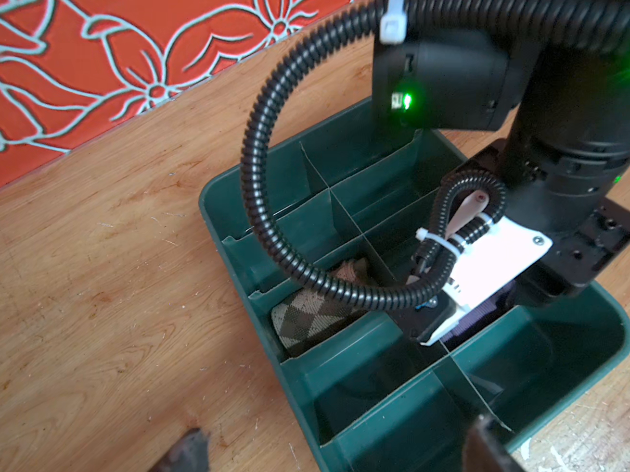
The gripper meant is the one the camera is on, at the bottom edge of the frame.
Which way must you shift to be aligned with the green tray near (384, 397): left or right?
Answer: Right.
Work out how far the green tray is from the camera's viewpoint. [inches]
Answer: About 11.5 inches.
